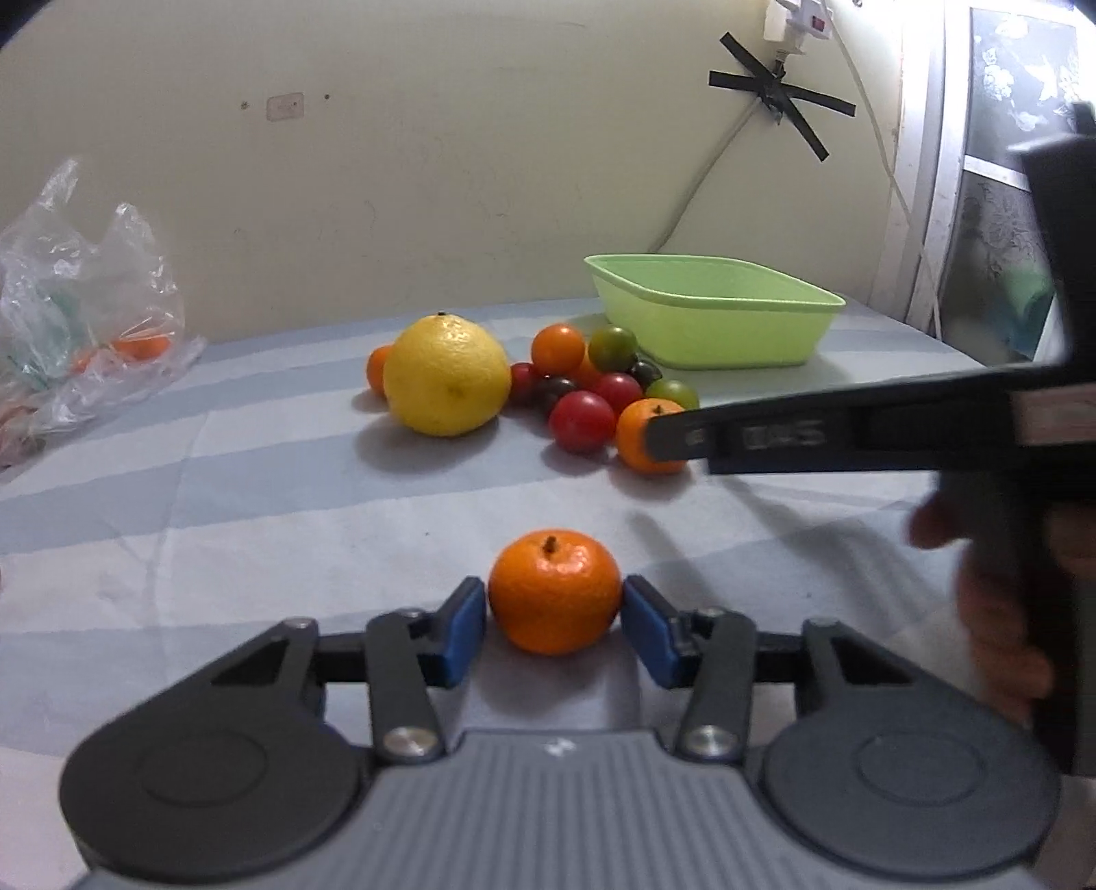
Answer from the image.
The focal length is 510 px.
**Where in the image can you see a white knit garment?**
No white knit garment in this image

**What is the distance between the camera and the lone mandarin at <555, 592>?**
13.4 cm

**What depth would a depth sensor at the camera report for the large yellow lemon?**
22.9 cm

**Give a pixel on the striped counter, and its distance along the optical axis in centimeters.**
<205, 479>, 22.4 cm

